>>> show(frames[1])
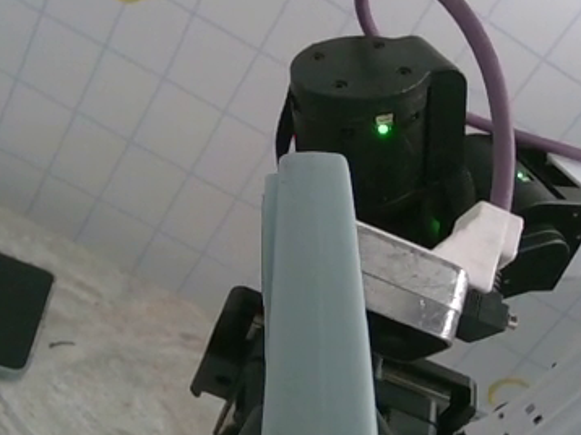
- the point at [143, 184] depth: 30.4 inches
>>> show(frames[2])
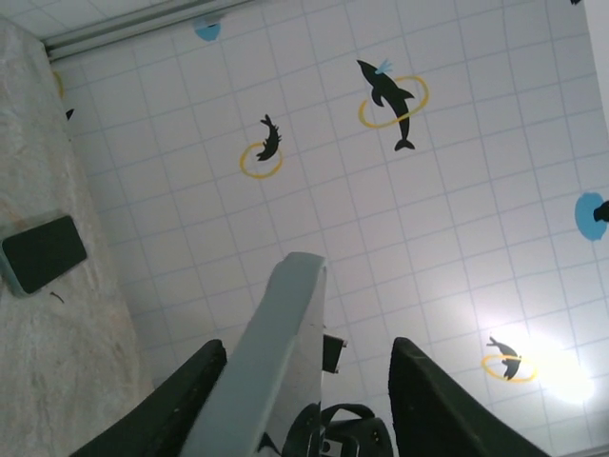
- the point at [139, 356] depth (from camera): 25.4 inches
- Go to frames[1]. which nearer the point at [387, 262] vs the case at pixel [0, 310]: The point at [387, 262]
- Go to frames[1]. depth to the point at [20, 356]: 21.2 inches
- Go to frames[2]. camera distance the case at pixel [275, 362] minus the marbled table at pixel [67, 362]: -15.6 inches
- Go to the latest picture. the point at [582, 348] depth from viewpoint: 29.2 inches
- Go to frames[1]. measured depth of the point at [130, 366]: 24.3 inches
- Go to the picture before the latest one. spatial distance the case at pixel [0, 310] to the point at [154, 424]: 6.7 inches
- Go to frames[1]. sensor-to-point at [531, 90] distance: 28.1 inches
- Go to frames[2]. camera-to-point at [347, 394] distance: 29.5 inches
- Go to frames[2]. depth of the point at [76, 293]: 20.8 inches
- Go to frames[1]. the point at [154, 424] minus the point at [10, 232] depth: -4.1 inches
